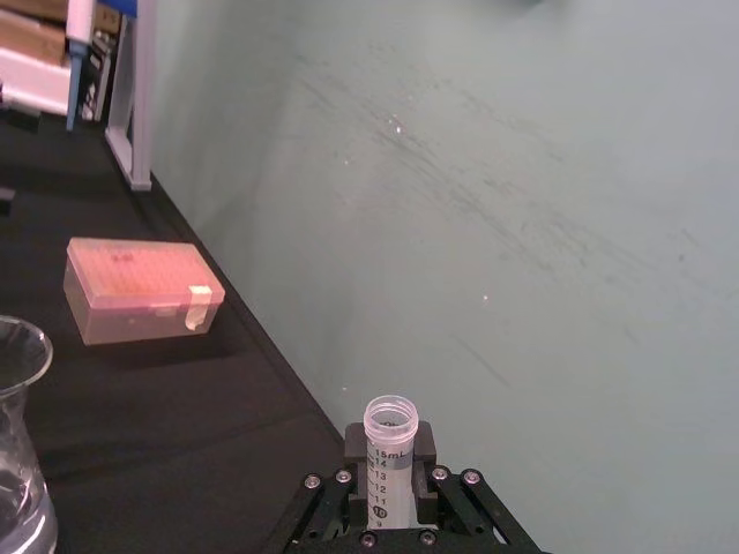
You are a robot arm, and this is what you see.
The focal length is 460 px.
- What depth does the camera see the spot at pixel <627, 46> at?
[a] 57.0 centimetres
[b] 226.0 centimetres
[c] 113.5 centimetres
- [a]
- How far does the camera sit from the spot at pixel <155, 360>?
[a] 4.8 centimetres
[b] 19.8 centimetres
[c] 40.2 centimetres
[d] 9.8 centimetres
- [c]
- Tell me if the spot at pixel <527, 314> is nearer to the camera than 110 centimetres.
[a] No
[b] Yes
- [b]
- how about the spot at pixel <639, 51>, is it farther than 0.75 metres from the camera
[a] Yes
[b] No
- [b]
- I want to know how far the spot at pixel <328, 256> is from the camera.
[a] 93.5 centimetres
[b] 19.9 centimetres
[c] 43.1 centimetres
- [a]
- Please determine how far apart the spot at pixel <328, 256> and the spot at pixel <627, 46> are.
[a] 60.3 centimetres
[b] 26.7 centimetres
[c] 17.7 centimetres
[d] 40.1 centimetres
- [a]
